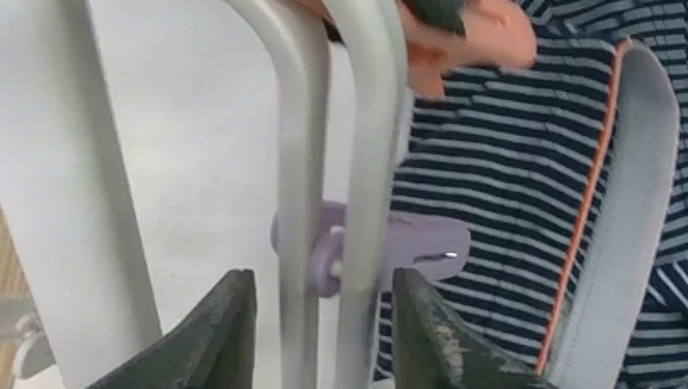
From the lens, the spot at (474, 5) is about 5.3 inches away.
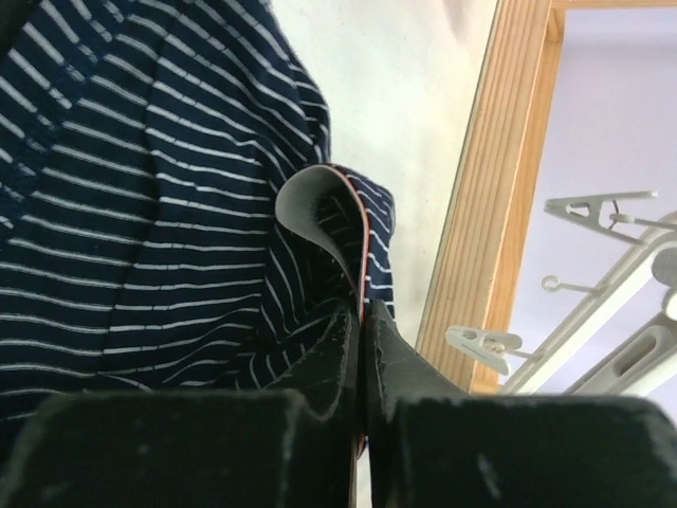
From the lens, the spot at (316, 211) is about 6.8 inches away.
